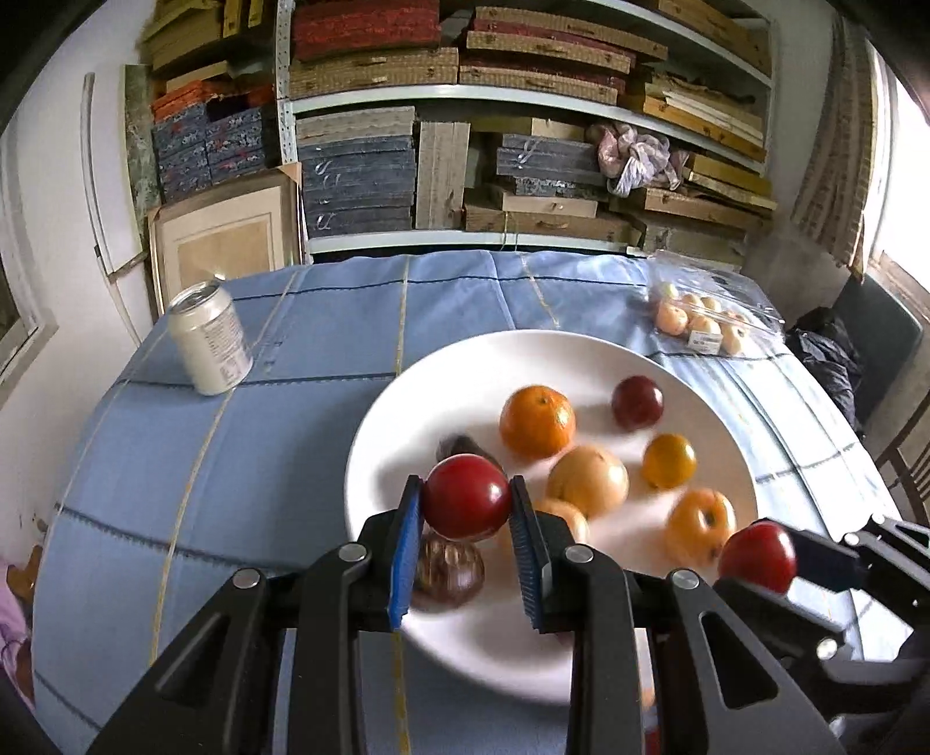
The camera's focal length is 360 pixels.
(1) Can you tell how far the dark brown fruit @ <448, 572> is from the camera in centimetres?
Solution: 14.3
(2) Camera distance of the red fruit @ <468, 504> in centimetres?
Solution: 10.4
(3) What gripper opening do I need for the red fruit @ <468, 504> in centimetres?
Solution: 2.8
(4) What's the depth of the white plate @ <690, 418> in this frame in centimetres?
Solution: 23.0
